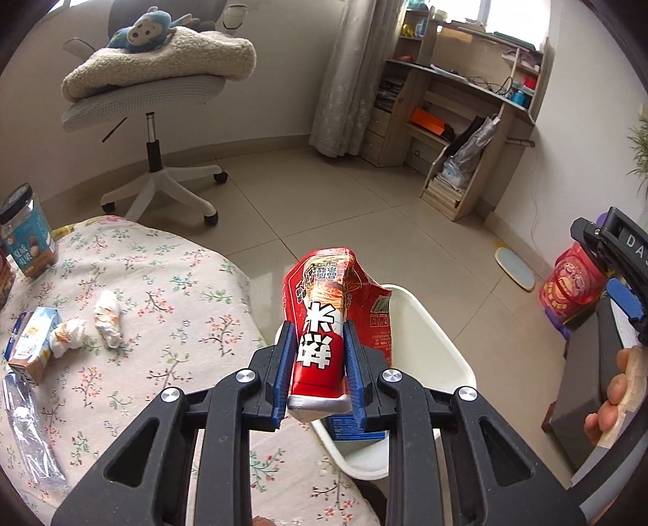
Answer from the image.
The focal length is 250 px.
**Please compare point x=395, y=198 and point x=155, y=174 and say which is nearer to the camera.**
point x=155, y=174

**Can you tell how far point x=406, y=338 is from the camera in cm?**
38.4

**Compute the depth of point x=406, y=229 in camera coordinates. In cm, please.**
100.8

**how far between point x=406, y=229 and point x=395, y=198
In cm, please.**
26.6

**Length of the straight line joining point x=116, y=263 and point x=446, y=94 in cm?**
175.2

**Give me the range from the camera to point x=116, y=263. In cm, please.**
29.9

